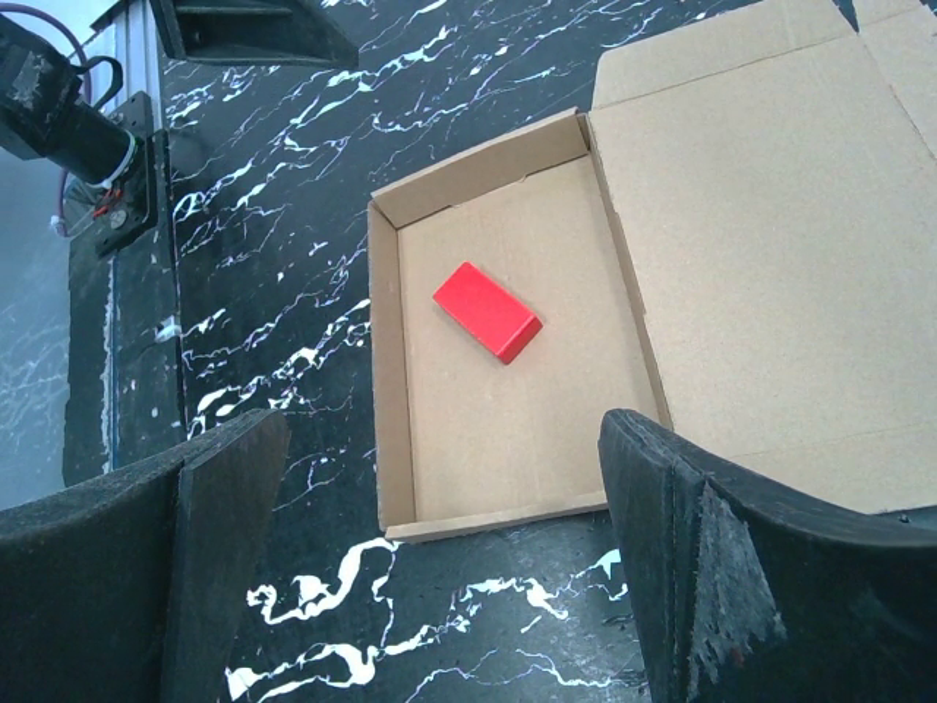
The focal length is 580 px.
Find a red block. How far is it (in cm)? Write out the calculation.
Location: (499, 321)
Opposite edges: (469, 332), (505, 291)
Span in pixels = √((505 - 469)² + (332 - 291)²) = 55 px
Actual span ≈ 2.8 cm
Depth = focal length × actual span / span in pixels = 580 × 2.8 / 55 = 29.5 cm
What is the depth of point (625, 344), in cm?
28.0
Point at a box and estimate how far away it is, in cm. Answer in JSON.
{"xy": [718, 242], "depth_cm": 25.1}
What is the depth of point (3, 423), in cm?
49.8
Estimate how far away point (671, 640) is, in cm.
10.0
